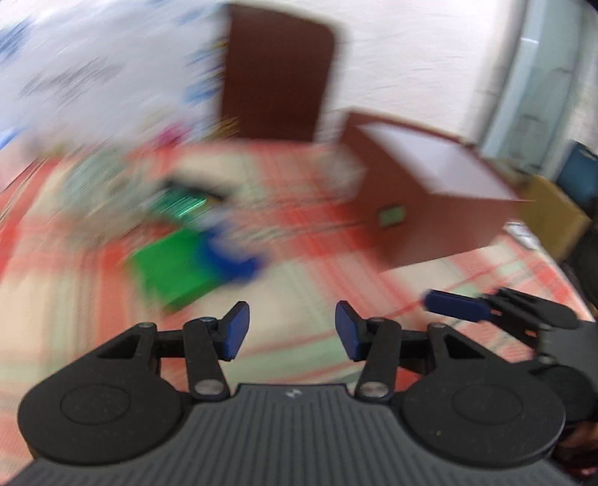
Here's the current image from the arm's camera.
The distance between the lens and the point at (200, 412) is 2.0 inches.
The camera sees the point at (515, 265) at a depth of 14.1 inches.
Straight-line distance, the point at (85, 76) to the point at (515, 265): 29.5 inches.
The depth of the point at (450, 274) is 11.9 inches.
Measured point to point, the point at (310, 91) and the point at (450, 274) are 14.5 inches apart.
